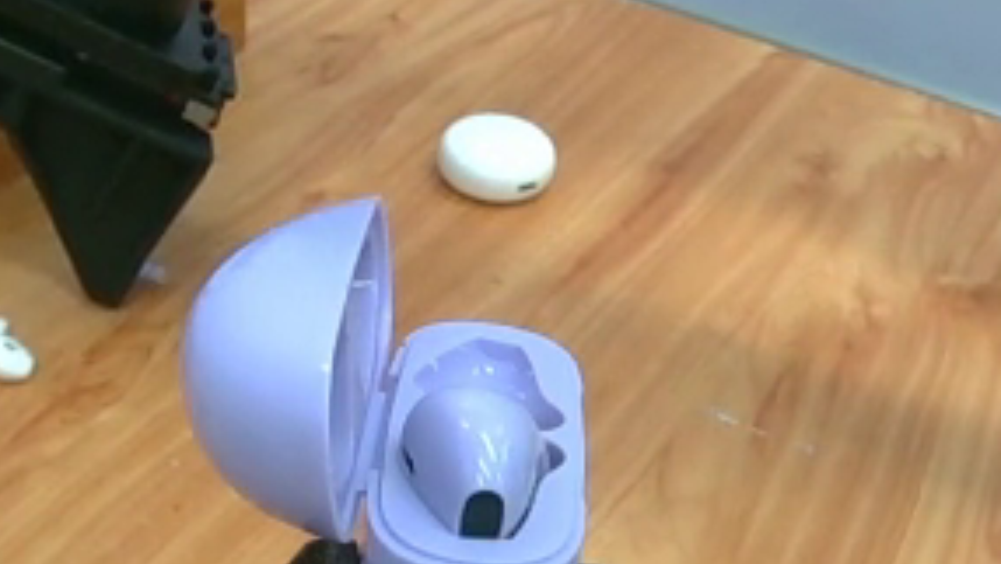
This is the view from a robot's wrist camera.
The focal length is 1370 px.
Operator: Subtracting the camera distance of the lilac earbud near (470, 446) from that of the white earbud near (5, 359), is the result positive or negative?
Robot: positive
Operator: Does a leftward nudge carry the white earbud near (5, 359) away from the centre or toward the centre of the image?
Robot: away from the centre
Operator: Which thirds line could the white earbud near (5, 359) reach without crossing the centre of the frame: left or right?
Robot: left
Operator: Moving straight from the camera at a steady speed, which of the white earbud near (5, 359) or the lilac earbud near (470, 446) would be reached later?
Robot: the white earbud
